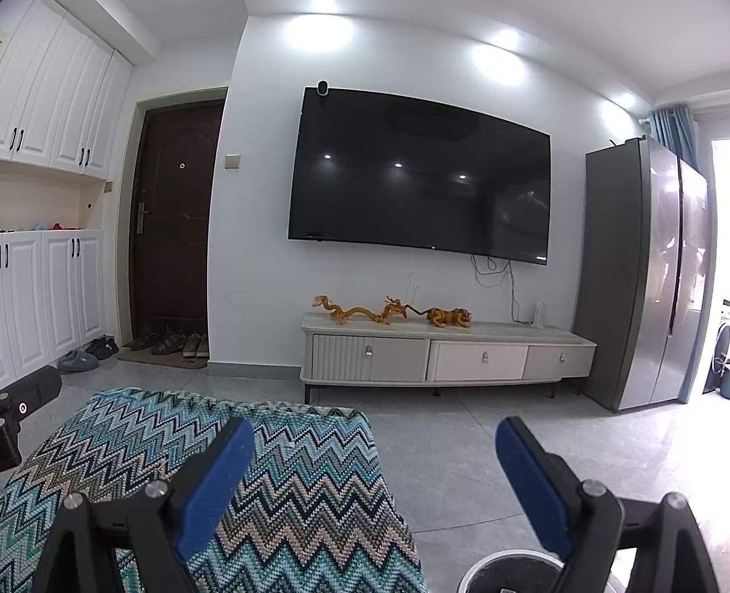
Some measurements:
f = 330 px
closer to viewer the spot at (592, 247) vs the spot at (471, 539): the spot at (471, 539)
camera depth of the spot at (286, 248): 6 ft
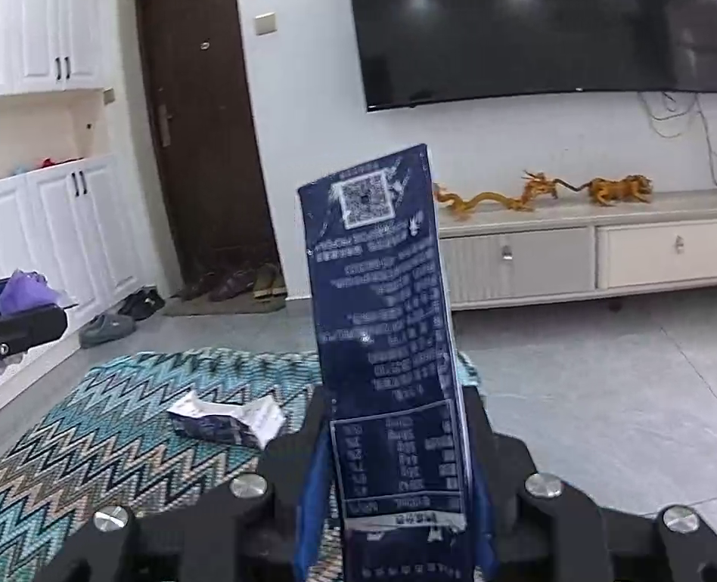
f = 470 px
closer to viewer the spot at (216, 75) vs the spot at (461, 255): the spot at (461, 255)
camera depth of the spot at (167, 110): 8 ft
